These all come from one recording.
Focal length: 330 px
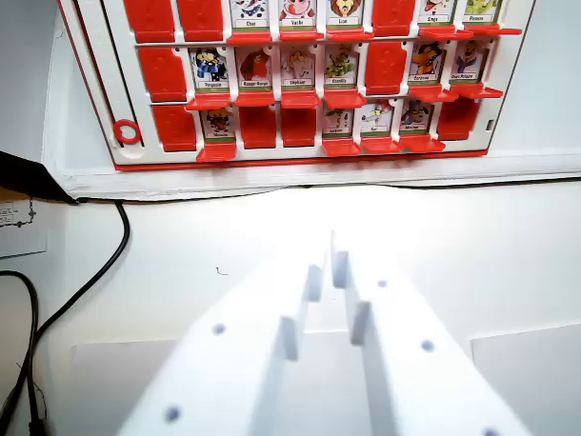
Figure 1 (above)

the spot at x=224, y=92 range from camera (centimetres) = 24.3
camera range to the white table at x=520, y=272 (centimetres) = 27.7
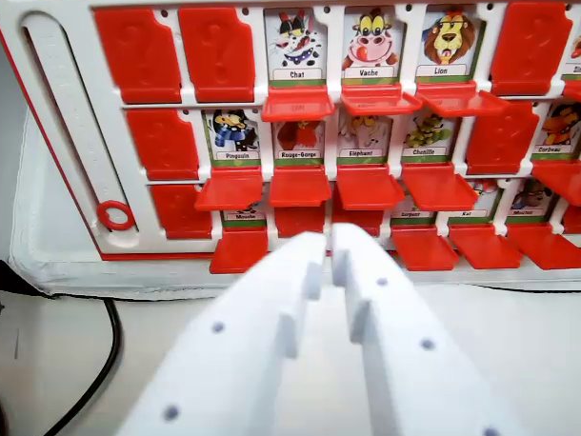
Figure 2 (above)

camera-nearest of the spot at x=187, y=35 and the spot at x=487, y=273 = spot at x=187, y=35
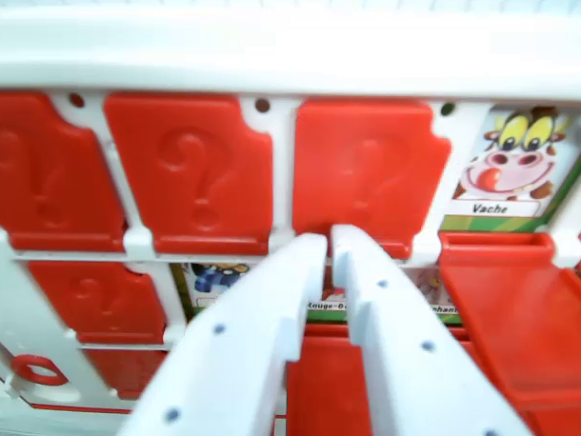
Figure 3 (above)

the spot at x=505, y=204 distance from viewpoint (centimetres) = 7.3
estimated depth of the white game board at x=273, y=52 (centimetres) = 4.7
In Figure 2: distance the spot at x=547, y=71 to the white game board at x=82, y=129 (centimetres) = 20.6
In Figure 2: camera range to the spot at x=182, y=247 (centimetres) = 19.3
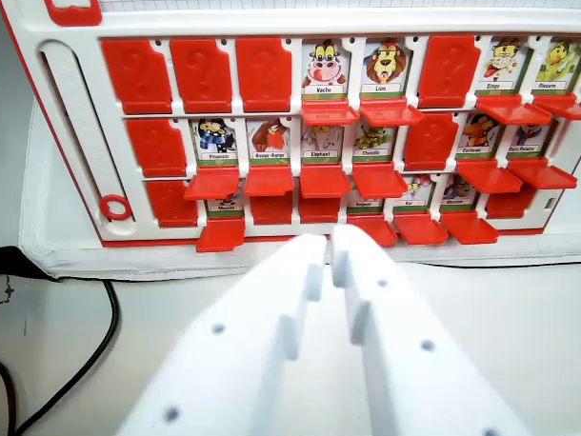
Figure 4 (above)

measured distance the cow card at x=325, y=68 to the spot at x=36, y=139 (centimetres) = 23.1
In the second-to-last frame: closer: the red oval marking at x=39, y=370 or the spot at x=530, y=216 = spot at x=530, y=216
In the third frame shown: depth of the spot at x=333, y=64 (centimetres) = 4.8
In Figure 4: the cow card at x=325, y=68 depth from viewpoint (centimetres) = 17.1
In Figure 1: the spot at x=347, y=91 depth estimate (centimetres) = 24.5
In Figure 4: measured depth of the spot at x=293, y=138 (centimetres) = 19.2
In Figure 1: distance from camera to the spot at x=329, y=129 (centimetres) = 26.4
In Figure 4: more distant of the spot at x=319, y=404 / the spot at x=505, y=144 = spot at x=319, y=404
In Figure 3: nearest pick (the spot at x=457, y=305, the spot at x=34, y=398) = spot at x=457, y=305
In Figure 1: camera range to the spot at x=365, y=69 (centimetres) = 23.6
